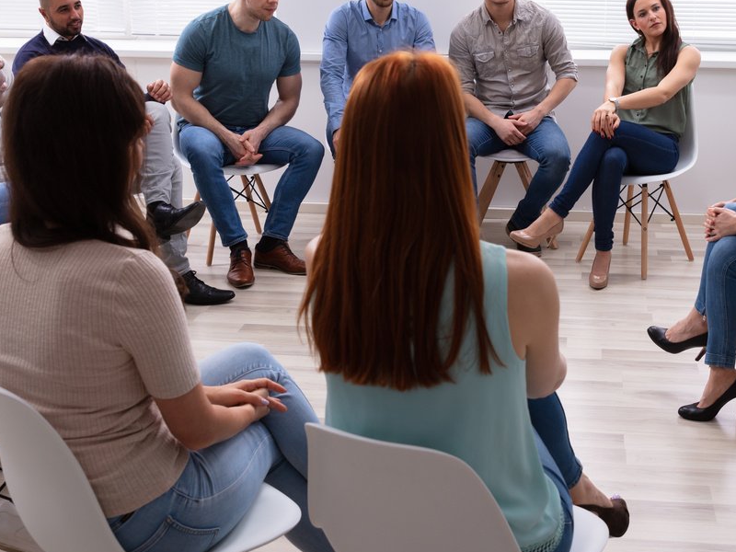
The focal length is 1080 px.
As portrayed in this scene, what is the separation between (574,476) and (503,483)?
45 centimetres

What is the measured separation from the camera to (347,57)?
5098 mm

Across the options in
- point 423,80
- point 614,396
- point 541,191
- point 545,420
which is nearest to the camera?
point 423,80

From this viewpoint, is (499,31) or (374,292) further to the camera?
(499,31)

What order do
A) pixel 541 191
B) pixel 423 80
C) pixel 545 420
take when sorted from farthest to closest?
pixel 541 191
pixel 545 420
pixel 423 80

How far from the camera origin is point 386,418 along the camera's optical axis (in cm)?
169

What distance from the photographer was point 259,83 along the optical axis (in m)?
4.86

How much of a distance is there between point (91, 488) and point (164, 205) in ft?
9.43

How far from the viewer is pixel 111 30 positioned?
5971mm

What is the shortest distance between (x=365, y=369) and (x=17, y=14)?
5.01 meters

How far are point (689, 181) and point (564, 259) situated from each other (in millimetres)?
943

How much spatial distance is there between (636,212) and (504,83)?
0.97 meters

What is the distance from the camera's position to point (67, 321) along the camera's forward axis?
1674 mm

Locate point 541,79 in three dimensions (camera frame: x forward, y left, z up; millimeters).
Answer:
(5026, -811, 917)

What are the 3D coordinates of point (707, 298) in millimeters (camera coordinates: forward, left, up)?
(3180, -1010, -67)

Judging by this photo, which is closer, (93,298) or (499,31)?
(93,298)

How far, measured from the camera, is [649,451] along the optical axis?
3048 millimetres

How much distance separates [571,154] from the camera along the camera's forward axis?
5273 mm

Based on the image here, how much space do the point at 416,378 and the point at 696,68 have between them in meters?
3.40

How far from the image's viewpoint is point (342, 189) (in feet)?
5.36

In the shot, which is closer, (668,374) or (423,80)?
(423,80)

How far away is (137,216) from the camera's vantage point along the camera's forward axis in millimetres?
1774

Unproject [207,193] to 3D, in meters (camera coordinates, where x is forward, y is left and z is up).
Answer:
(4.66, 0.68, 0.35)
